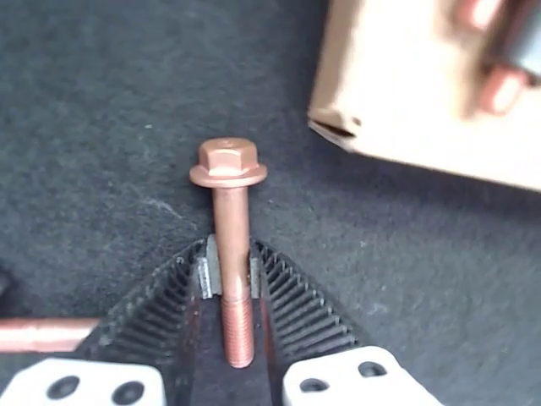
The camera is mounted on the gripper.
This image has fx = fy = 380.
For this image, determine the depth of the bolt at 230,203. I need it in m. 0.116 m.
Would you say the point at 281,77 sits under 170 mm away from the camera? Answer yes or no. Yes.
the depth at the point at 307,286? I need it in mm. 102 mm.
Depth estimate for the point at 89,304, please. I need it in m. 0.156 m.
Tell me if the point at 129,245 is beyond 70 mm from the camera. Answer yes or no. Yes.
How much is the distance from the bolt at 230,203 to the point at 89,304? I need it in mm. 83 mm.
